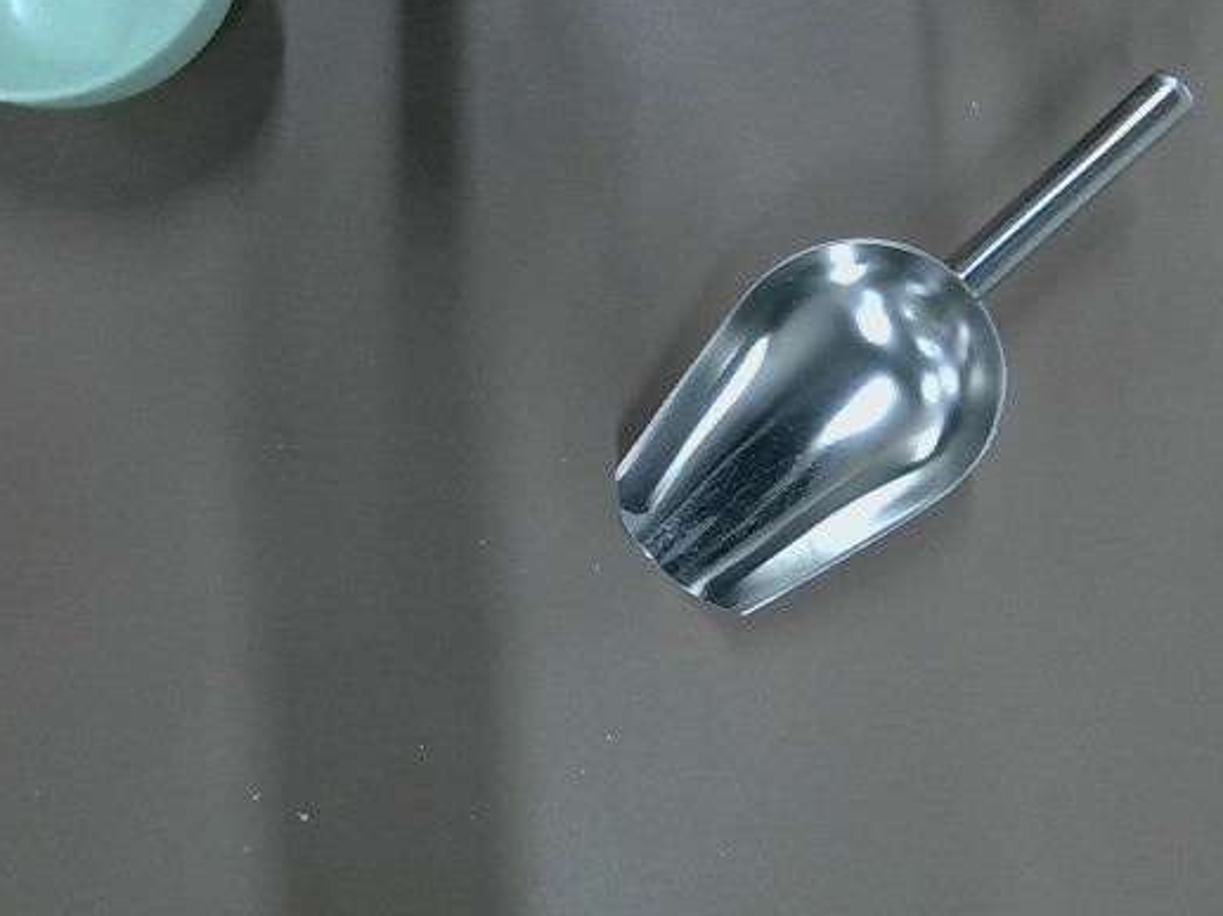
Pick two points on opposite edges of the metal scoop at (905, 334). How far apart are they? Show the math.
True size ~ 23.7 cm
Edge pixels: (669, 571), (1166, 74)
Apparent size = sqrt((1166 - 669)**2 + (571 - 74)**2) = 703 px
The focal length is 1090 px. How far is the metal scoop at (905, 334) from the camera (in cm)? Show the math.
Depth = focal length * true size / apparent size = 1090 * 23.7 / 703 = 36.7 cm
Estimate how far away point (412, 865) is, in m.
0.41
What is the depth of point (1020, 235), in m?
0.37
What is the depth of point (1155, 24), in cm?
41.2
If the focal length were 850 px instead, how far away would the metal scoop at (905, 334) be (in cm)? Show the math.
Depth = focal length * true size / apparent size = 850 * 23.7 / 703 = 28.7 cm
